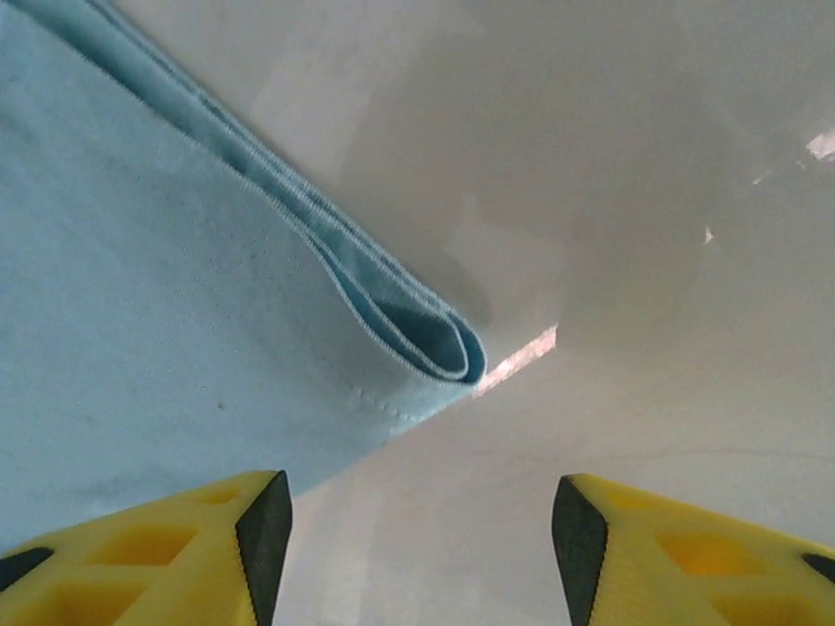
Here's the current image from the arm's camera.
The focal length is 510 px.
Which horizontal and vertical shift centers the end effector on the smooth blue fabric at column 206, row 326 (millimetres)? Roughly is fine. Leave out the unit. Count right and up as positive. (-50, 16)
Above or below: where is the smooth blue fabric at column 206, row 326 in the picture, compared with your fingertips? above
